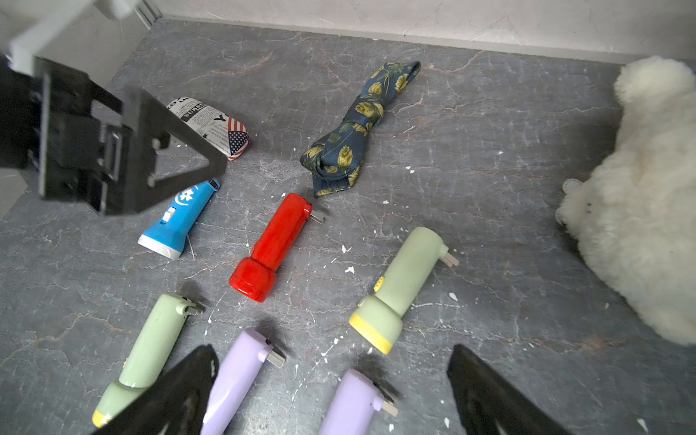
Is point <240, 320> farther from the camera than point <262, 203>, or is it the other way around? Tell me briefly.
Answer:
Probably point <262, 203>.
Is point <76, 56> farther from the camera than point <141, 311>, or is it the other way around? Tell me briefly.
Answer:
Probably point <76, 56>.
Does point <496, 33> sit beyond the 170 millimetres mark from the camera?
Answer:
Yes
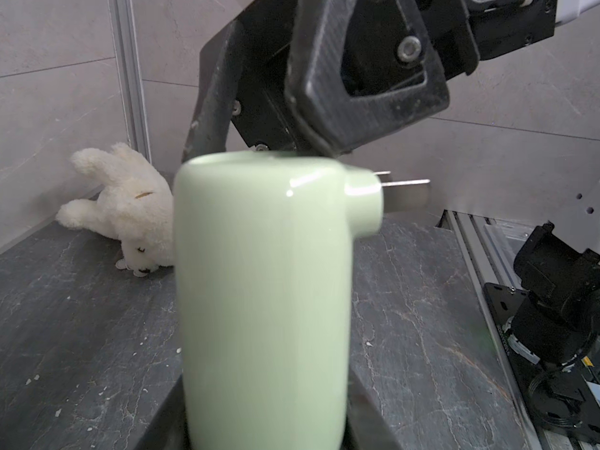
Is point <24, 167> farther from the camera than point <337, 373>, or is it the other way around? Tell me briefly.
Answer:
Probably point <24, 167>.
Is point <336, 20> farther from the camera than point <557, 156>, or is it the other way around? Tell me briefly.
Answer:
Probably point <557, 156>.
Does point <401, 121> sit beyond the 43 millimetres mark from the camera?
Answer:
Yes
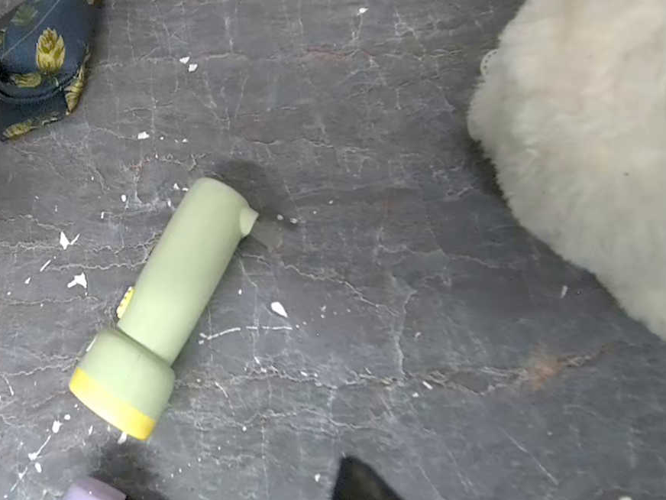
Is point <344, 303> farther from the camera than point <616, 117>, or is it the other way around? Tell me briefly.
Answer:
Probably point <344, 303>.
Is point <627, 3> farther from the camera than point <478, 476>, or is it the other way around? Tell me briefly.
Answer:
Probably point <478, 476>.
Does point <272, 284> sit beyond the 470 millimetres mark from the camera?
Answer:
No
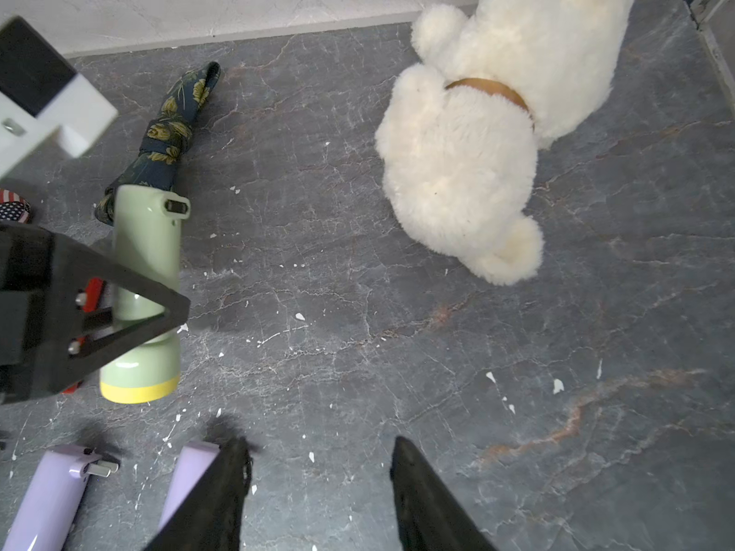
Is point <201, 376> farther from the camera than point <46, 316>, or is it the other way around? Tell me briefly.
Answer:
Probably point <201, 376>.
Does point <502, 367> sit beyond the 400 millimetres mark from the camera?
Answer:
No
